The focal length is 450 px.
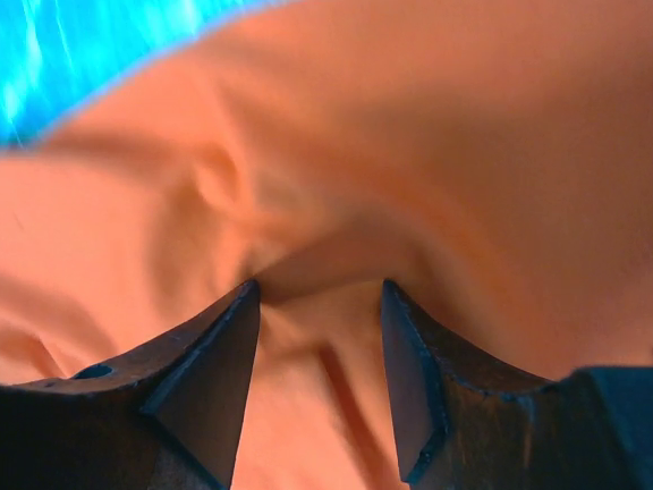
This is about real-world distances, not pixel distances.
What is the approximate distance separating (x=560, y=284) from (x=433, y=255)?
0.039m

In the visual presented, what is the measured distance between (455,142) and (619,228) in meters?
0.051

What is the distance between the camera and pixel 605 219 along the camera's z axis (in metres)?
0.119

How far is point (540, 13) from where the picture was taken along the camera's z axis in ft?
0.331

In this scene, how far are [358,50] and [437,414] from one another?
3.59 inches

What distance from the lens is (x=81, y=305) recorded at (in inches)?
7.24

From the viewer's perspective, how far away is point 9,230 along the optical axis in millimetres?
181

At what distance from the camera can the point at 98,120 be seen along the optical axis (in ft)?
0.490

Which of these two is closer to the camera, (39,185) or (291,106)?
(291,106)

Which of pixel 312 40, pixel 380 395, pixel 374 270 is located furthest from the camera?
pixel 380 395

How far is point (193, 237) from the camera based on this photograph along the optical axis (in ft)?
0.513

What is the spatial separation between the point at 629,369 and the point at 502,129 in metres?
0.094

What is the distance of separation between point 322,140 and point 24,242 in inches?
5.29

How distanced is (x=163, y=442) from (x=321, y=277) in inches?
3.34

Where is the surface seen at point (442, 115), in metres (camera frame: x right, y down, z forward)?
(0.031, -0.035, 0.118)

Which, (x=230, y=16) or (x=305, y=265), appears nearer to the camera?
(x=230, y=16)

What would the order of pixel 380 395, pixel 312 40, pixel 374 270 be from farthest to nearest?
pixel 380 395
pixel 374 270
pixel 312 40

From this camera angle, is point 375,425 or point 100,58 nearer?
point 100,58

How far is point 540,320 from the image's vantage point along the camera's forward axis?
0.459 ft

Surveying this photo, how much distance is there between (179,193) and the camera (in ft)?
0.490

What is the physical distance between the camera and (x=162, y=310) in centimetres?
16.8

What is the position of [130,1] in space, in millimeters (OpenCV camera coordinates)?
(-56, -70, 127)

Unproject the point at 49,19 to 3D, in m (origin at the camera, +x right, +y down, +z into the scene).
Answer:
(-0.086, -0.070, 0.137)
